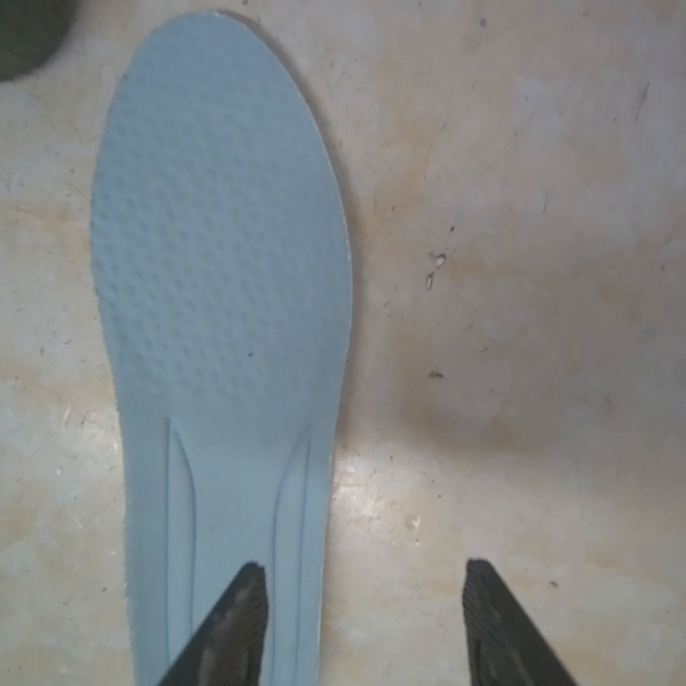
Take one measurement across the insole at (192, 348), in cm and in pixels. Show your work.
Actual size: about 8.0 cm
Endpoints: (107, 348), (347, 348)
Apparent size = 347 - 107 = 240 px
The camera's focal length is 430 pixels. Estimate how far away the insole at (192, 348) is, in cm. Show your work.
Depth = focal length * actual size / apparent size = 430 * 8.0 / 240 = 14.3 cm
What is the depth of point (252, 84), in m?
0.134
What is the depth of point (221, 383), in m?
0.145
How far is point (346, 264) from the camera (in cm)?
14.1
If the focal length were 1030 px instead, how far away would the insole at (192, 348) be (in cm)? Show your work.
Depth = focal length * actual size / apparent size = 1030 * 8.0 / 240 = 34.3 cm
